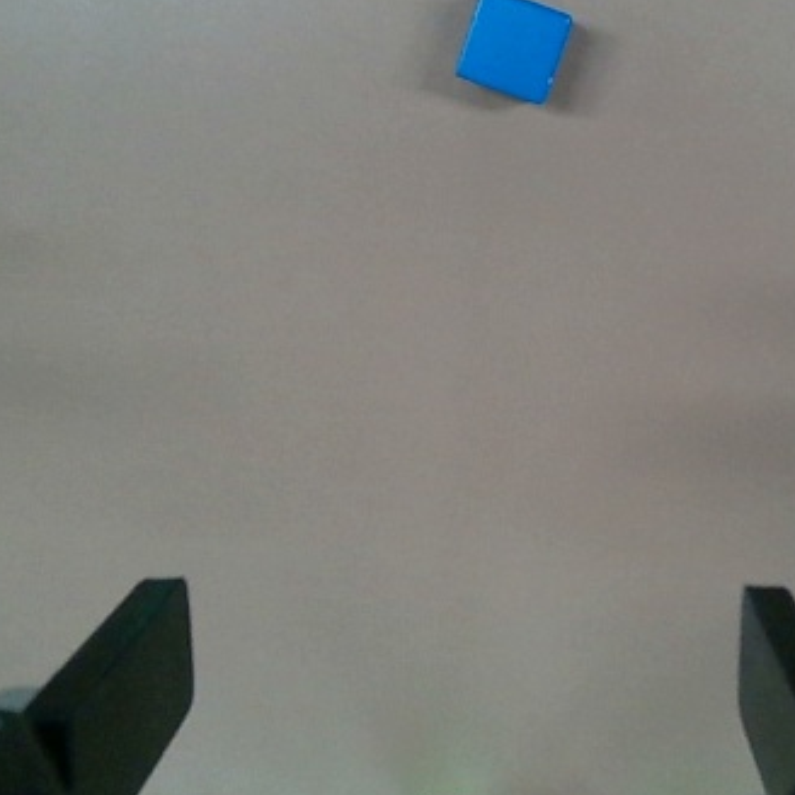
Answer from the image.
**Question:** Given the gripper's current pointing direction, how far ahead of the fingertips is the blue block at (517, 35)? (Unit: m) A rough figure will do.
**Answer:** Around 0.35 metres forward.

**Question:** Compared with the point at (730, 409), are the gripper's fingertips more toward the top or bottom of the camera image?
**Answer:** The gripper's fingertips are closer to the bottom edge than the point at (730, 409).

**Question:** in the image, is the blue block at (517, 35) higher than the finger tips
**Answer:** Yes.

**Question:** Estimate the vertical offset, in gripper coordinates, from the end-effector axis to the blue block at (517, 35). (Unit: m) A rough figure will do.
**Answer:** It's 0.14 metres up in the gripper's frame.

